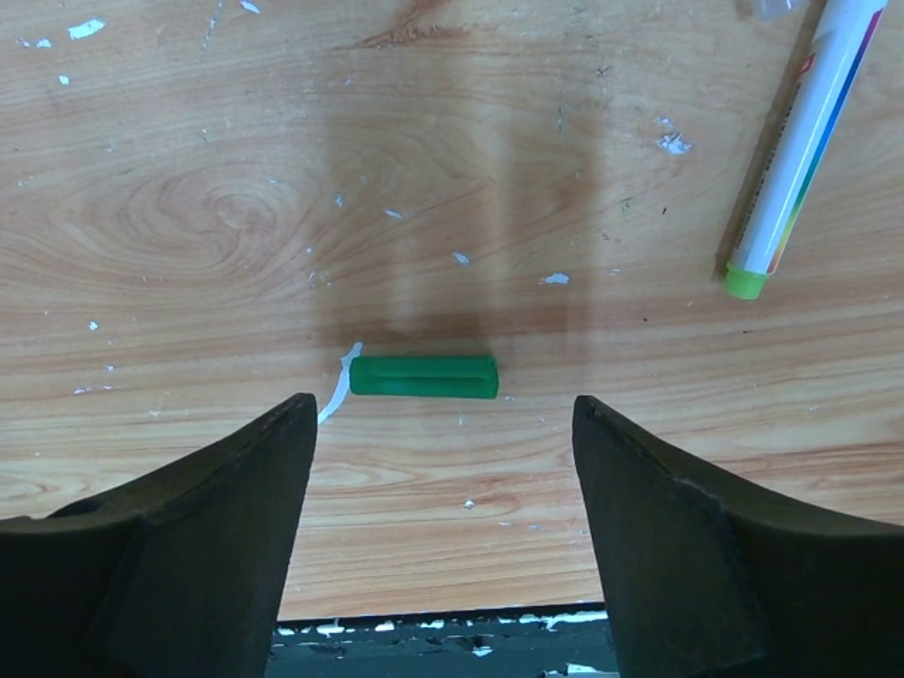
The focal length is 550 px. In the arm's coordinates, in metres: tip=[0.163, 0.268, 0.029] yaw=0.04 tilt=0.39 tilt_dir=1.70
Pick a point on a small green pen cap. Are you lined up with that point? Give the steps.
Small green pen cap: at (469, 375)
Spot straight below the gripper: (426, 392)
Gap right in the picture ≈ 0.011 m
Gap up in the picture ≈ 0.006 m
Picture right, in the arm's axes = (cos(yaw), sin(yaw)) = (cos(0.04), sin(0.04)) = (0.999, 0.040)
Picture up, in the arm's axes = (-sin(yaw), cos(yaw)) = (-0.040, 0.999)
Move = gap right × picture right + gap up × picture up = 0.011 × (0.999, 0.040) + 0.006 × (-0.040, 0.999) = (0.011, 0.006) m
Goal = tip + move = (0.163, 0.268) + (0.011, 0.006) = (0.174, 0.274) m
Distance to move = √(0.011² + 0.006²) = 0.013 m
Lined up (within 0.02 m)? 0.013 < 0.02, so yes
